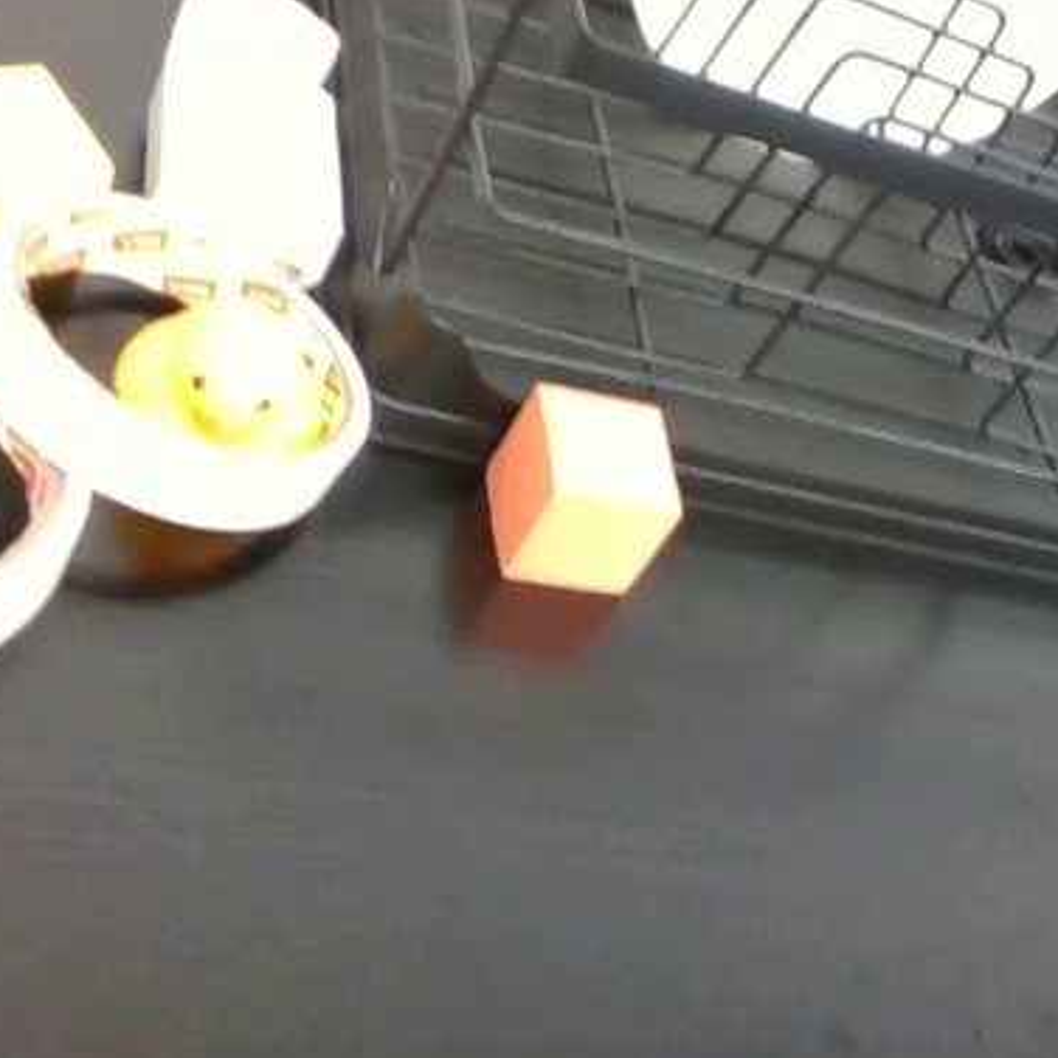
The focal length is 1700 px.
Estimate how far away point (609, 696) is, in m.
0.429
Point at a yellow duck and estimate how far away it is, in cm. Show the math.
Position in the image: (223, 372)
Endpoints: (135, 338), (320, 405)
Size in pixels = sqrt((320 - 135)**2 + (405 - 338)**2) = 197 px
Actual size ~ 4.4 cm
Depth = focal length * actual size / size in pixels = 1700 * 4.4 / 197 = 38.0 cm
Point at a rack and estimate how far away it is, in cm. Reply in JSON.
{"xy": [991, 386], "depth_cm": 59.2}
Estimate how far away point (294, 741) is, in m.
0.374
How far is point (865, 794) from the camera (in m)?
0.453
